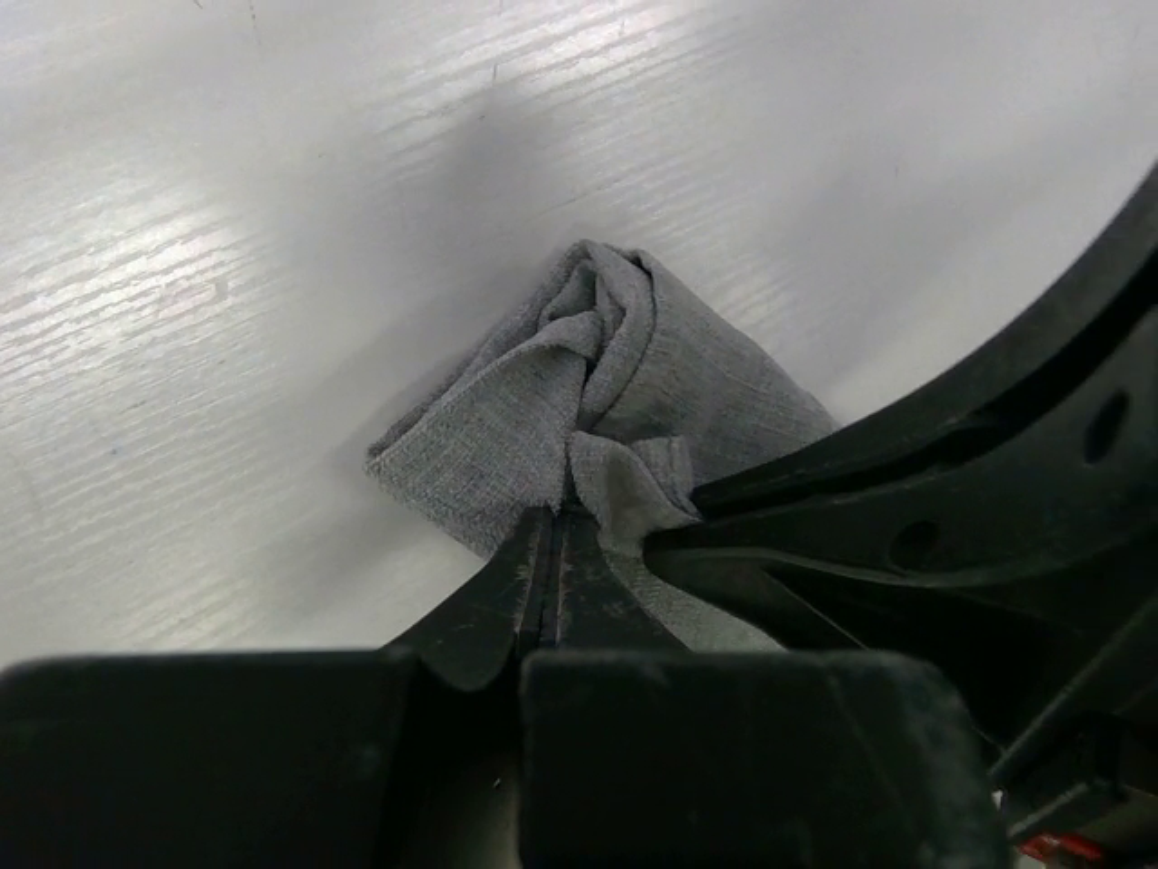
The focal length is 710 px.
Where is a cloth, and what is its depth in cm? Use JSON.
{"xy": [612, 397], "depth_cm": 15.8}
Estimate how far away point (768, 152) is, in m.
0.18
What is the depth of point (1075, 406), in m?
0.07
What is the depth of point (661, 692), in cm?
3.3
